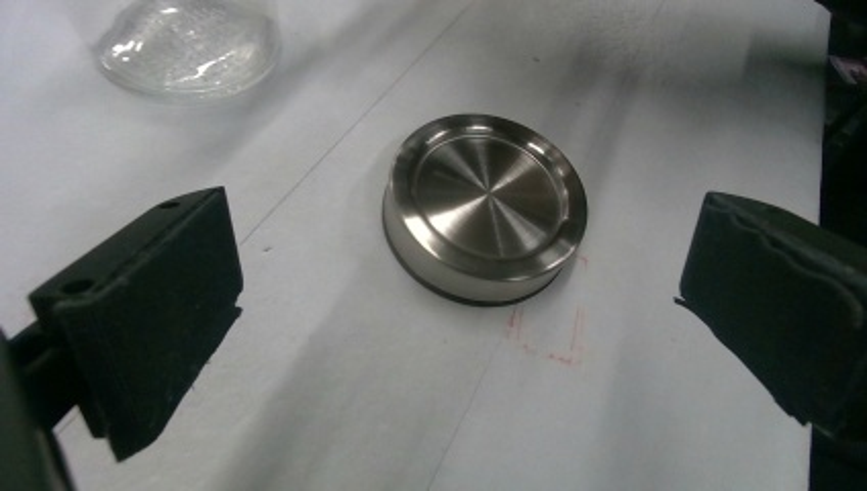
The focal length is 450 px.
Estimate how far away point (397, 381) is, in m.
0.137
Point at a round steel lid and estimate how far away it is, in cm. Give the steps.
Pixel: (485, 199)
Endpoints: (391, 179), (577, 241)
Size in the image = √((577 - 391)² + (241 - 179)²) = 196 px
Actual size ≈ 6.7 cm
Depth = focal length × actual size / size in the image = 450 × 6.7 / 196 = 15.4 cm
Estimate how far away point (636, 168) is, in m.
0.201
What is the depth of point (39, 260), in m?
0.137
